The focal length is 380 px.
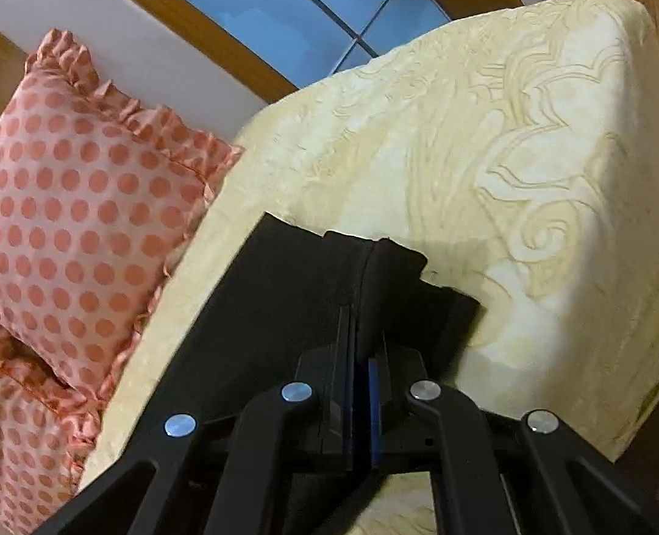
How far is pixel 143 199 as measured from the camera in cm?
42.2

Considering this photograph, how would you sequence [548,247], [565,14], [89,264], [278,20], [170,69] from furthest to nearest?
[278,20], [170,69], [89,264], [565,14], [548,247]

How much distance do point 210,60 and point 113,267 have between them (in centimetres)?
41.7

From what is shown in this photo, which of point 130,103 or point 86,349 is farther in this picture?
point 130,103

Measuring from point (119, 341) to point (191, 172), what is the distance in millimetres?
247

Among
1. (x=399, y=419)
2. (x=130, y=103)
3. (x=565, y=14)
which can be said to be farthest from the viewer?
(x=130, y=103)

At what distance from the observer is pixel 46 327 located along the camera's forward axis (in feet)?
1.314

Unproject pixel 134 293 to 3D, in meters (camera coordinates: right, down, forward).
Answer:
(-0.248, 0.038, 0.433)

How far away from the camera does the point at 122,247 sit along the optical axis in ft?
1.361

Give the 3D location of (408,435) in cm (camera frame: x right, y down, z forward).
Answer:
(1.5, 3.5, 7.1)

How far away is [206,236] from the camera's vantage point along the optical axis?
387 mm

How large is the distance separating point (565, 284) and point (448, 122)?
102mm

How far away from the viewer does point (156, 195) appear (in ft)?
1.411

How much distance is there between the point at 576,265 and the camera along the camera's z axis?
0.090 metres

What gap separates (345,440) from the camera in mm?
72

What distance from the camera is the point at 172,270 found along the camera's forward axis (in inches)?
17.18

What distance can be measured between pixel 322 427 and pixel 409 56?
0.245 meters

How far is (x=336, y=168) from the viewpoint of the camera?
0.740ft

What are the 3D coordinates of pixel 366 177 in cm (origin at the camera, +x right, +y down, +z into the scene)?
(1.9, -4.7, 19.4)

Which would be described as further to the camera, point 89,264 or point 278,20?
point 278,20

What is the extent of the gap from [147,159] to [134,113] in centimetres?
13.1

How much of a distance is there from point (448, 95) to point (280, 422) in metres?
0.168
